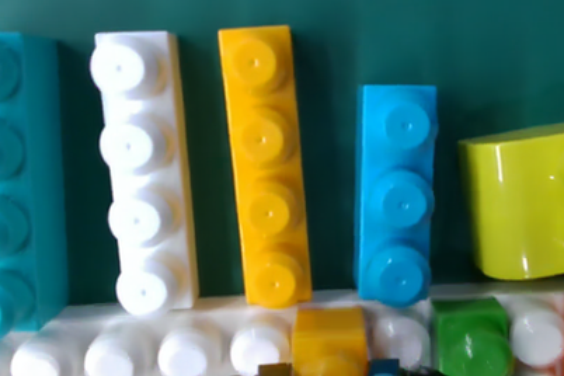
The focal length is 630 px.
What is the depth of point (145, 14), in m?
0.295
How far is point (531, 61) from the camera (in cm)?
30.6
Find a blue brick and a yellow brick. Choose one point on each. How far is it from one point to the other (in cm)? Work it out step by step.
Blue brick: pixel (396, 118), depth ≈ 25.1 cm
Yellow brick: pixel (256, 48), depth ≈ 26.2 cm
Difference in the image plane ≈ 6.5 cm
Depth difference = 26.2 - 25.1 = 1.1 cm
Total distance = √(difference in the image plane² + depth difference²) = √(6.5² + 1.1²) = 6.6 cm
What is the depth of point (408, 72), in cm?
30.5
